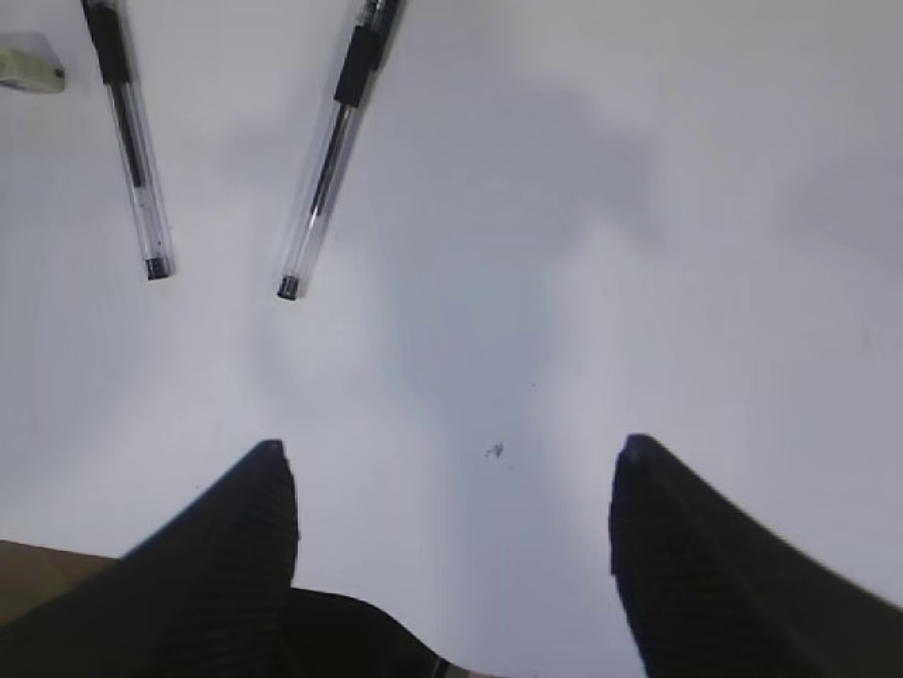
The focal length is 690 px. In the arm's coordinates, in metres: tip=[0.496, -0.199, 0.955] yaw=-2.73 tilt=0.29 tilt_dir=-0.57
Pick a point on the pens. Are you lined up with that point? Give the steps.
Pens: pixel (123, 136)
Where the gripper would land: (505, 300)
Offset right in the image ≈ -0.163 m
Offset up in the image ≈ 0.066 m
Image right, in the arm's axes = (cos(yaw), sin(yaw)) = (cos(-2.73), sin(-2.73)) = (-0.916, -0.400)
Image up, in the arm's axes = (-sin(yaw), cos(yaw)) = (0.400, -0.916)
Move = offset right · image right + offset up · image up = -0.163 · (-0.916, -0.400) + 0.066 · (0.400, -0.916) = (0.176, 0.005) m
New position = tip + move = (0.496, -0.199) + (0.176, 0.005) = (0.672, -0.194) m
Length of the move = √(0.176² + 0.005²) = 0.176 m
Lined up (within 0.02 m)? 0.176 ≥ 0.02, so no
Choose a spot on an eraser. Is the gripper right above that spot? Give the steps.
Eraser: pixel (28, 67)
Where the gripper would land: (505, 300)
Offset right in the image ≈ -0.190 m
Offset up in the image ≈ 0.092 m
Image right, in the arm's axes = (cos(yaw), sin(yaw)) = (cos(-2.73), sin(-2.73)) = (-0.916, -0.400)
Image up, in the arm's axes = (-sin(yaw), cos(yaw)) = (0.400, -0.916)
Move = offset right · image right + offset up · image up = -0.190 · (-0.916, -0.400) + 0.092 · (0.400, -0.916) = (0.211, -0.008) m
New position = tip + move = (0.496, -0.199) + (0.211, -0.008) = (0.707, -0.207) m
Length of the move = √(0.211² + (-0.008)²) = 0.211 m
Lined up (within 0.02 m)? 0.211 ≥ 0.02, so no
